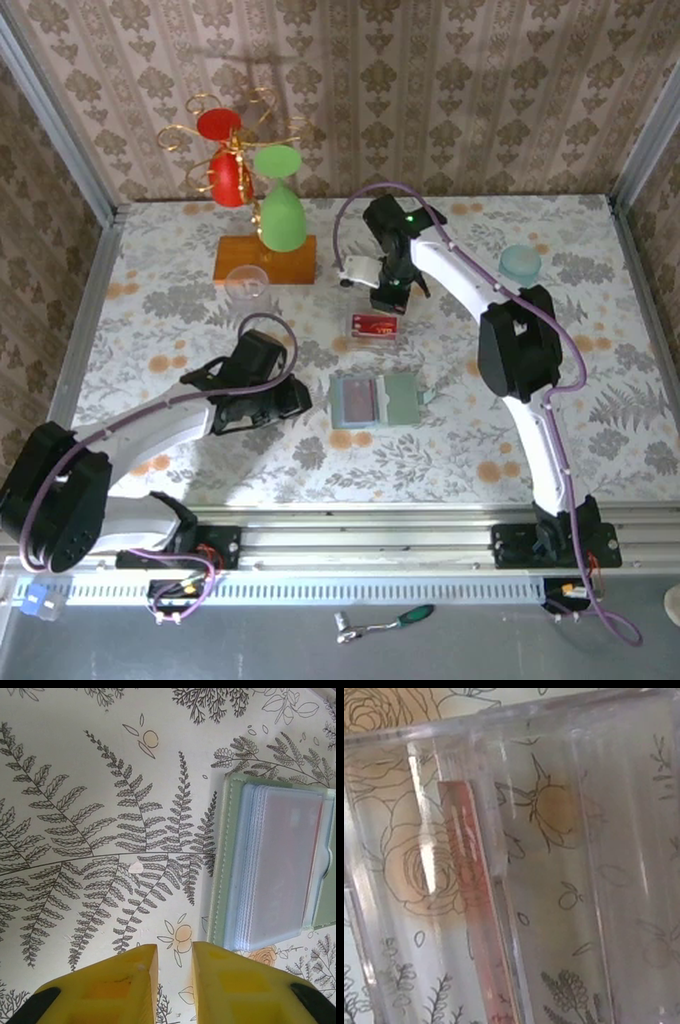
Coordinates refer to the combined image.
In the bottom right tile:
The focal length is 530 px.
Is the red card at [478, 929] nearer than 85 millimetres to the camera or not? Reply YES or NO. NO
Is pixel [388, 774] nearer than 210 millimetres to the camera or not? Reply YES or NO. YES
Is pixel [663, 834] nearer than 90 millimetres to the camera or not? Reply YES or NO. NO
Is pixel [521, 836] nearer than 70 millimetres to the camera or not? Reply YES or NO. NO
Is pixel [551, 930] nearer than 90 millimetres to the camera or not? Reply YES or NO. NO
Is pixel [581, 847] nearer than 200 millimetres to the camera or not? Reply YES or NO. YES
